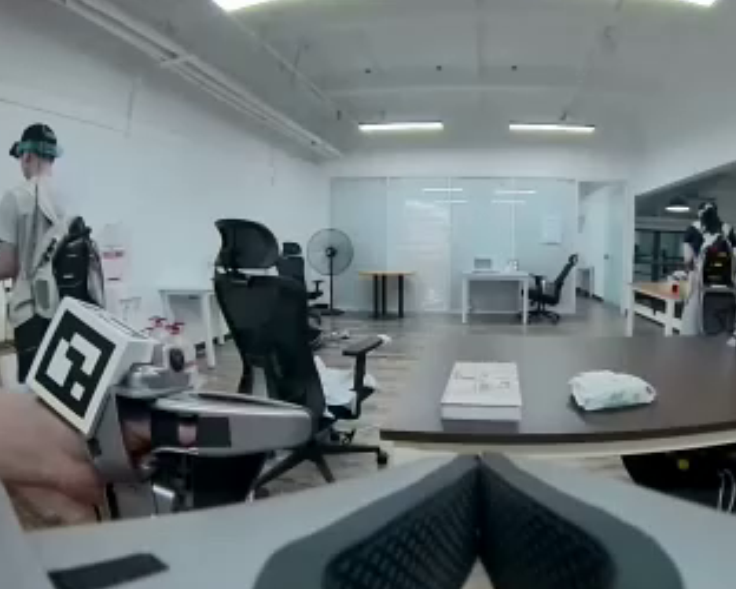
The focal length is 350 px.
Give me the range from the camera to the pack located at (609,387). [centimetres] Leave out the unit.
66
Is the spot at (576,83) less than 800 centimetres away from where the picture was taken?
Yes
